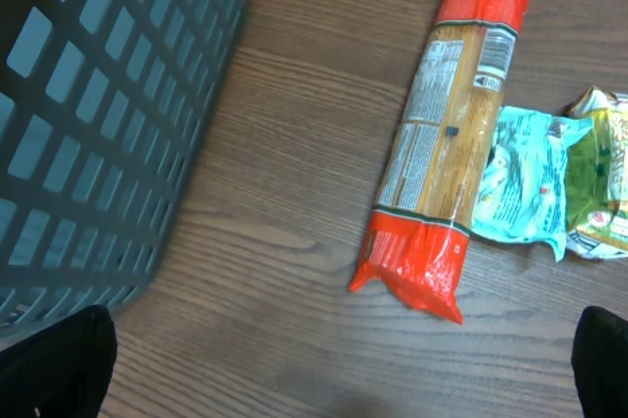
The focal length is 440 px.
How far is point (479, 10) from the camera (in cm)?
37.8
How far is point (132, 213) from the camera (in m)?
0.281
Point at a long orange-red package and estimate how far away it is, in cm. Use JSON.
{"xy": [417, 237], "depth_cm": 32.6}
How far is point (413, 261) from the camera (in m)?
0.321
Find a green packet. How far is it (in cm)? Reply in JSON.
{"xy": [605, 237], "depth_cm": 31.4}
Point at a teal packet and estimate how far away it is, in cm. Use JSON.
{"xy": [518, 214], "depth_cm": 33.7}
